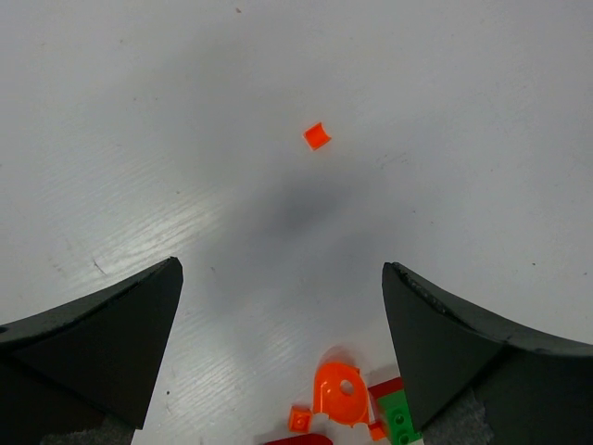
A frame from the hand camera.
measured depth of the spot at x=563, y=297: 34 cm.
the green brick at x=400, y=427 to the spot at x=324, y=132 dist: 24 cm.
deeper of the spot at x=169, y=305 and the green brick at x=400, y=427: The green brick at x=400, y=427.
